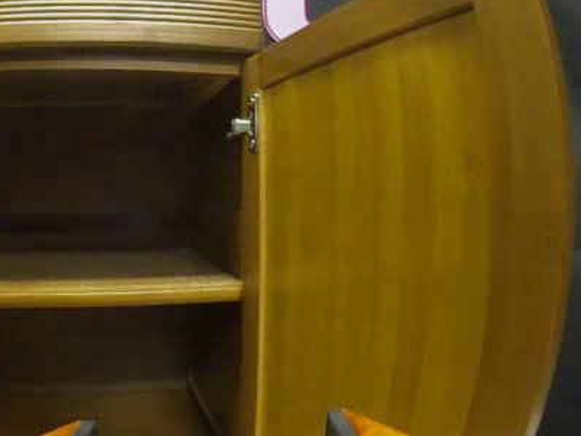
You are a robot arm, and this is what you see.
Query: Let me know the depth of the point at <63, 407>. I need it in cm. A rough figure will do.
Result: Roughly 65 centimeters from the viewpoint.
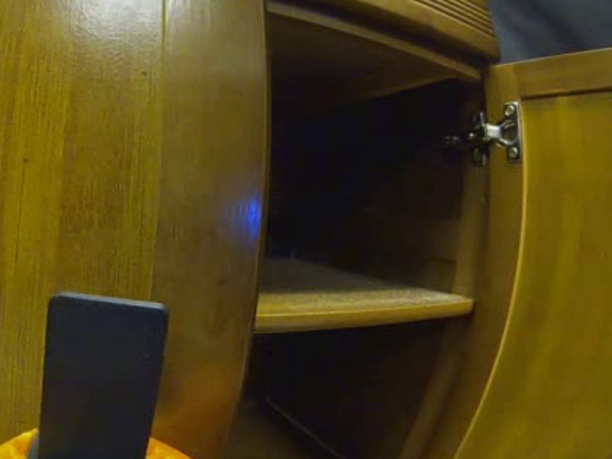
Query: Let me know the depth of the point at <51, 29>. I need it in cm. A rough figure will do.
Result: Roughly 10 centimeters from the viewpoint.
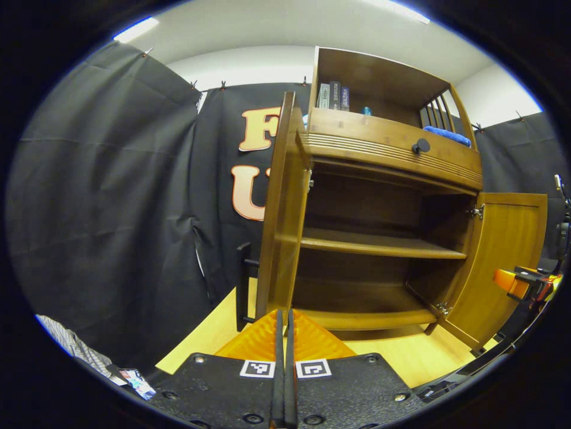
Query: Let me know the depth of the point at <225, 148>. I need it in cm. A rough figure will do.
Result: Roughly 36 centimeters from the viewpoint.
